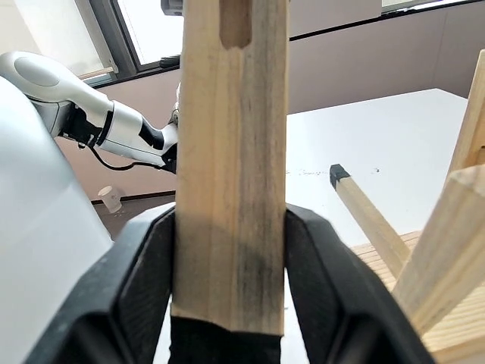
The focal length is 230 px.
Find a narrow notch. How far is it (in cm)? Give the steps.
Location: (236, 23)
Edges: (219, 25), (251, 25)
Apparent size = 251 - 219 = 32 px
Real size ≈ 1.3 cm
Depth = focal length · real size / apparent size = 230 · 1.3 / 32 = 9.3 cm
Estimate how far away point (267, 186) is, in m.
0.087
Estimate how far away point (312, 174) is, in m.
0.521
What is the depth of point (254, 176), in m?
0.087
